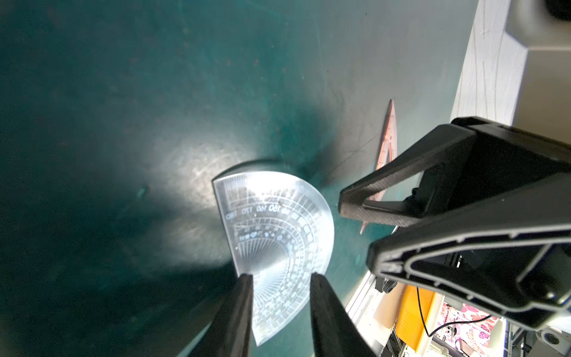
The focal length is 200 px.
The camera sees pixel x=337, y=31 at a depth of 10.2 cm.
The distance from the camera to pixel x=431, y=271 is 8.9 cm.
Comparing pixel x=341, y=16 with pixel x=48, y=62, the nearer to the camera is pixel x=48, y=62.
The depth at pixel x=262, y=62 is 7.5 cm.
